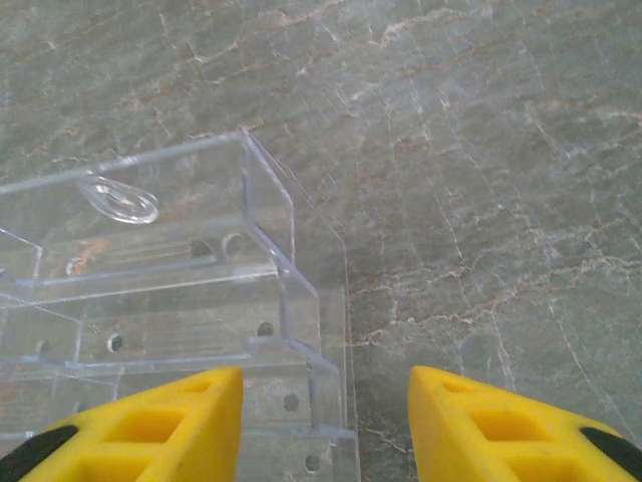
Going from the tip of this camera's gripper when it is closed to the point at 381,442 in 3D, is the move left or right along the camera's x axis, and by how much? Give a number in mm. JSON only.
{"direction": "right", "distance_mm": 22}

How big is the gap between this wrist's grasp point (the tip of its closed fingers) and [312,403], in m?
0.078

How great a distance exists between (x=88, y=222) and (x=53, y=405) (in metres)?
0.101

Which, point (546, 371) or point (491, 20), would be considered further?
point (491, 20)

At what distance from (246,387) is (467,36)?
20.1 cm

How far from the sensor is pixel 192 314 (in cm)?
19.5

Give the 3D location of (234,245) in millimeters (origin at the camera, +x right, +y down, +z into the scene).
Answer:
(-46, 4, 199)

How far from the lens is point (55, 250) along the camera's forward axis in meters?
0.234

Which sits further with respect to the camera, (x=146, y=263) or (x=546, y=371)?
(x=146, y=263)

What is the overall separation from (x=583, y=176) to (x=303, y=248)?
12.4 cm

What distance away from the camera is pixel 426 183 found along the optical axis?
0.180 m

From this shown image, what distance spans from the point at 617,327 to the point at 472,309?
50 millimetres

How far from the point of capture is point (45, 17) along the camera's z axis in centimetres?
31.1

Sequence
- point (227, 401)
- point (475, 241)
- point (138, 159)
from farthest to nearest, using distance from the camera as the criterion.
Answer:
point (138, 159) > point (475, 241) > point (227, 401)

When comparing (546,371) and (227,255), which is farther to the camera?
(227,255)

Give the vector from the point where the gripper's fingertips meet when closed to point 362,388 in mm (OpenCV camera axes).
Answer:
(15, 27, 69)

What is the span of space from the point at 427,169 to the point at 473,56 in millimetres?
64

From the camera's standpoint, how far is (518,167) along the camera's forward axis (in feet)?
0.559

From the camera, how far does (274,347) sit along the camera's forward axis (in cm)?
17.7

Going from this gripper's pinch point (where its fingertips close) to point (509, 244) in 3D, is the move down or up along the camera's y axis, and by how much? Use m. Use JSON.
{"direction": "up", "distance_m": 0.032}

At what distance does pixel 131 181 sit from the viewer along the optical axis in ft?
0.763

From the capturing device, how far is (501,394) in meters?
0.075

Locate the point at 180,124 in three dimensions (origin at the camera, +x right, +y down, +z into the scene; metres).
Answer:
(-0.087, -0.068, 0.235)

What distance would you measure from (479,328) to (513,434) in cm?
8.9

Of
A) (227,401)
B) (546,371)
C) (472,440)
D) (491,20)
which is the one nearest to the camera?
(472,440)

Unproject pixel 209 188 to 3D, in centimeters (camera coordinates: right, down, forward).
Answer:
(-6.4, -2.7, 21.5)

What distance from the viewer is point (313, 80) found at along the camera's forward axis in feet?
0.708
